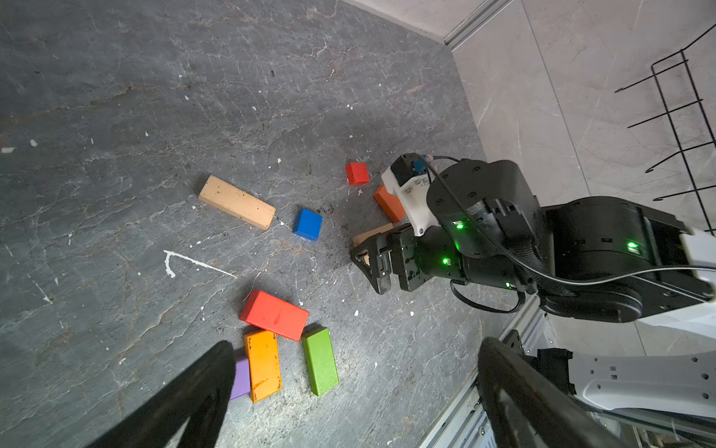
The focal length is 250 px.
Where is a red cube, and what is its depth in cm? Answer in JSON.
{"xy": [356, 170], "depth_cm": 38.4}
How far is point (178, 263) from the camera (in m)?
0.241
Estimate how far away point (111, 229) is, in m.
0.218
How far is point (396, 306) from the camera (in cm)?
39.3
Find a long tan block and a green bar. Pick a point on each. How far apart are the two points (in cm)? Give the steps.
Long tan block: pixel (220, 193), depth ≈ 26.4 cm
Green bar: pixel (317, 341), depth ≈ 29.0 cm
Difference across the image ≈ 18.6 cm
Depth difference = 29.0 - 26.4 = 2.6 cm
Total distance = √(difference across the image² + depth difference²) = √(18.6² + 2.6²) = 18.8 cm
